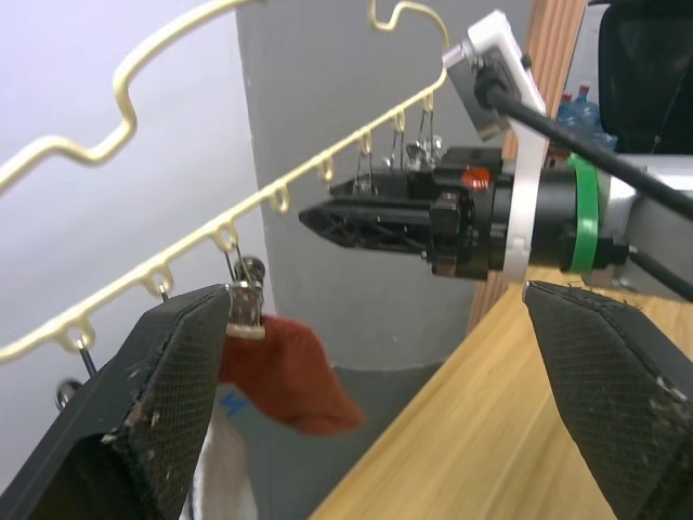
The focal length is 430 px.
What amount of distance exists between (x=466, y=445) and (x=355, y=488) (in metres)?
0.10

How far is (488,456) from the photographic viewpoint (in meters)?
0.35

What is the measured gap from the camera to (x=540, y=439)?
367 mm

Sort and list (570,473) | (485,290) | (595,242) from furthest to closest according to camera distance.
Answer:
(485,290)
(570,473)
(595,242)

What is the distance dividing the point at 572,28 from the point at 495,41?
12.88 inches

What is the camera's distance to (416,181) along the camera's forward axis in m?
0.21

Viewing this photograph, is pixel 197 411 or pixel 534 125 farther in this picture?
pixel 534 125

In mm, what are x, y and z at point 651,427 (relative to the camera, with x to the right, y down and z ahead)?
(46, 26, 61)

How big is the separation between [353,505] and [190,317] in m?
0.31

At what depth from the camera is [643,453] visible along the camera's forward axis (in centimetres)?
6.3

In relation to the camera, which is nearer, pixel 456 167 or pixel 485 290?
pixel 456 167

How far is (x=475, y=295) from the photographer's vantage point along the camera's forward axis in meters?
0.62

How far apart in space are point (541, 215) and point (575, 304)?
0.379ft

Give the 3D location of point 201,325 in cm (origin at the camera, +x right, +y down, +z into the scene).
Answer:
(-2.6, 1.4, 8.3)

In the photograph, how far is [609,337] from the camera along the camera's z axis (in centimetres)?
7.2

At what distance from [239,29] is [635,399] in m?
1.04

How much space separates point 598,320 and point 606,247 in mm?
126

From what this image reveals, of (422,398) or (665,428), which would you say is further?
(422,398)

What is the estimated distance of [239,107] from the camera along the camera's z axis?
1047mm

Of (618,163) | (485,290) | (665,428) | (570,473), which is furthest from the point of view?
(485,290)

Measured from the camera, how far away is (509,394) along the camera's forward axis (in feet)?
1.34

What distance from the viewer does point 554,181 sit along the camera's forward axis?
7.42 inches

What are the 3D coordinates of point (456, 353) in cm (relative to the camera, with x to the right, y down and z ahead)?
(12.6, 10.8, 45.3)
